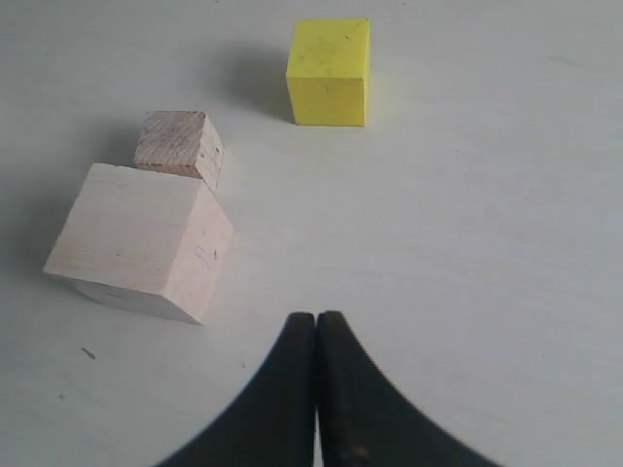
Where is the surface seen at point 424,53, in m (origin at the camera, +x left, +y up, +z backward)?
(-0.106, 0.148, -0.442)

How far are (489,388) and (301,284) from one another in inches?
5.63

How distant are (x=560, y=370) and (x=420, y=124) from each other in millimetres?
213

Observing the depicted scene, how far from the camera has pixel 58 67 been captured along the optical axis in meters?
0.491

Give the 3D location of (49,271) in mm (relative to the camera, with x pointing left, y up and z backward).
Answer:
(159, -35, -297)

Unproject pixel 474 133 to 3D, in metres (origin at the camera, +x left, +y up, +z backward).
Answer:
(-0.136, 0.067, -0.397)

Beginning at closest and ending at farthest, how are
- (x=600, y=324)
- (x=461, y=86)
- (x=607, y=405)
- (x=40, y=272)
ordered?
(x=607, y=405) → (x=600, y=324) → (x=40, y=272) → (x=461, y=86)

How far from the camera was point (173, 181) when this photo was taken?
31.4 centimetres

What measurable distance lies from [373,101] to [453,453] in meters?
0.388

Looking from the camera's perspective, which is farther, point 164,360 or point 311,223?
point 311,223

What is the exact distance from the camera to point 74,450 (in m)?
0.325

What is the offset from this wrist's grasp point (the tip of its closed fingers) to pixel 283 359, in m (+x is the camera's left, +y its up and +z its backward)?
(0.006, 0.006, 0.029)

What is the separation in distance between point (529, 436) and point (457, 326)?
7.6cm

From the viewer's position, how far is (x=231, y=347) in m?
0.343

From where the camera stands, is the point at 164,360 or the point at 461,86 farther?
the point at 461,86

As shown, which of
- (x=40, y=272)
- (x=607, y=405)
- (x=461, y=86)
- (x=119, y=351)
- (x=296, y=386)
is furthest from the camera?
(x=461, y=86)

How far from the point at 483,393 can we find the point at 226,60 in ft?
1.191

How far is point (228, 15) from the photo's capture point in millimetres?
496

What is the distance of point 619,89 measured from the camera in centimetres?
40.0

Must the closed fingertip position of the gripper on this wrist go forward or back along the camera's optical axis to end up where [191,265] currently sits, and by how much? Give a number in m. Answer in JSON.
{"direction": "forward", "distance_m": 0.196}

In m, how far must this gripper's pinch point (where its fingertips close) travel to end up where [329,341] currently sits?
0.024

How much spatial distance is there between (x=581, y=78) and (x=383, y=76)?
16.6cm

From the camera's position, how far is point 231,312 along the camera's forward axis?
35.4 cm

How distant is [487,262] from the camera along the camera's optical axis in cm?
34.8

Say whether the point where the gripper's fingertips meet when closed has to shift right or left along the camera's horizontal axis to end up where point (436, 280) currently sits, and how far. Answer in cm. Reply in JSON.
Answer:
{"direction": "right", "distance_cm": 9.0}

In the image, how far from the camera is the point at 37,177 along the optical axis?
431 mm

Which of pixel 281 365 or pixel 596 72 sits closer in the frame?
pixel 281 365
